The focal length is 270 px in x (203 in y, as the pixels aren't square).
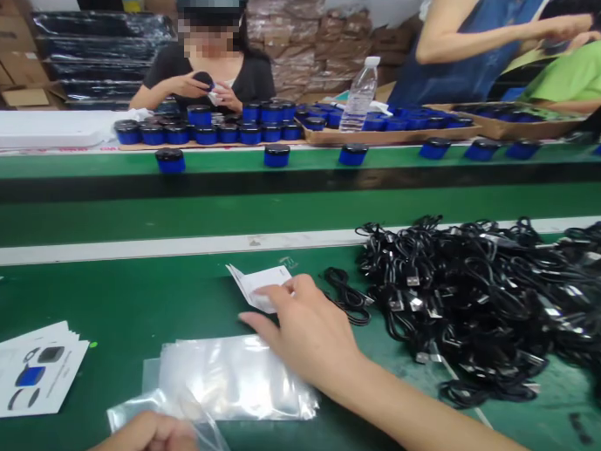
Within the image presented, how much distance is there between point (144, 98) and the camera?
811 mm

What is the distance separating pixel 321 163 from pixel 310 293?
543 millimetres

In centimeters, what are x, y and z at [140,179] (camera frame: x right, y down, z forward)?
(-39.3, -15.2, 61.7)

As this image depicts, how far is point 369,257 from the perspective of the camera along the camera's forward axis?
383 mm

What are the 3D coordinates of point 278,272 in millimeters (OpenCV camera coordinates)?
(-30, 81, 357)

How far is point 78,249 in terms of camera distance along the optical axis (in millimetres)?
341

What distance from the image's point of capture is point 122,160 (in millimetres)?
594

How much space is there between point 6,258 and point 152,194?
44.3 cm

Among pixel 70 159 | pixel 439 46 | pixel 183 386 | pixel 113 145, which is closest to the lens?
pixel 183 386

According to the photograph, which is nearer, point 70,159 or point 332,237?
point 332,237

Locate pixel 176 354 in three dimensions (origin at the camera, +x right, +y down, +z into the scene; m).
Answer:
(-0.119, 0.167, 0.246)

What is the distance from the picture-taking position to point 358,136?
0.766 meters

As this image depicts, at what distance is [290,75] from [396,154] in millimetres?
2696

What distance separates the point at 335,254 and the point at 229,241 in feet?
0.517

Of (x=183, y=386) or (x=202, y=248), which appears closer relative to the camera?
(x=183, y=386)

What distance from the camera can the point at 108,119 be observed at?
682 mm

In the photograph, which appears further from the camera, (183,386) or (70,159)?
(70,159)

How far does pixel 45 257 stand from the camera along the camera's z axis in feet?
1.047

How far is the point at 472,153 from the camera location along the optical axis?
0.800 m

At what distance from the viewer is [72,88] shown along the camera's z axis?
1995mm

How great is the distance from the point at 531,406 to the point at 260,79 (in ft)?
3.792

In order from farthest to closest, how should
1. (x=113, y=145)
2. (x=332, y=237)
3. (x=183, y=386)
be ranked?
(x=113, y=145) → (x=332, y=237) → (x=183, y=386)

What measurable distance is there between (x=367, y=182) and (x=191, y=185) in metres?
0.702
